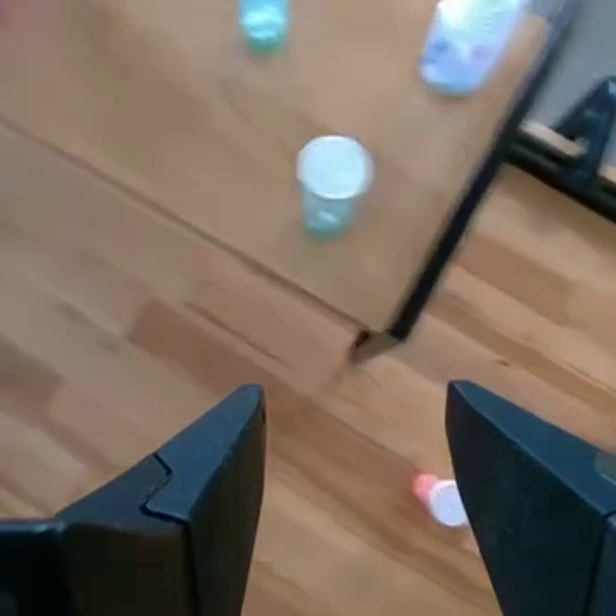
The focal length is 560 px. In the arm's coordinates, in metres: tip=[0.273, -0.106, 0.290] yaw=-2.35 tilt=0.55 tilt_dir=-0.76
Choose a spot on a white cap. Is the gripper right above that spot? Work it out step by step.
White cap: pixel (332, 159)
Going straight down, the gripper lands at: (329, 413)
Offset right in the picture: about -0.004 m
Offset up in the picture: about 0.096 m
Picture right, in the arm's axes = (cos(yaw), sin(yaw)) = (cos(-2.35), sin(-2.35)) = (-0.703, -0.711)
Picture up, in the arm's axes = (-sin(yaw), cos(yaw)) = (0.711, -0.703)
Move = offset right * picture right + offset up * picture up = -0.004 * (-0.703, -0.711) + 0.096 * (0.711, -0.703) = (0.071, -0.065) m
New position = tip + move = (0.273, -0.106) + (0.071, -0.065) = (0.344, -0.171) m
Distance to move = sqrt(0.071^2 + (-0.065)^2) = 0.096 m
Lined up (within 0.02 m)? 0.096 >= 0.02, so no
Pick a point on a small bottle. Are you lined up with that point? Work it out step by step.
Small bottle: pixel (469, 36)
Going straight down, the gripper lands at: (329, 413)
Offset right in the picture: about 0.058 m
Offset up in the picture: about 0.163 m
Picture right, in the arm's axes = (cos(yaw), sin(yaw)) = (cos(-2.35), sin(-2.35)) = (-0.703, -0.711)
Picture up, in the arm's axes = (-sin(yaw), cos(yaw)) = (0.711, -0.703)
Move = offset right * picture right + offset up * picture up = 0.058 * (-0.703, -0.711) + 0.163 * (0.711, -0.703) = (0.075, -0.156) m
New position = tip + move = (0.273, -0.106) + (0.075, -0.156) = (0.348, -0.262) m
Distance to move = sqrt(0.075^2 + (-0.156)^2) = 0.173 m
Lined up (within 0.02 m)? 0.173 >= 0.02, so no
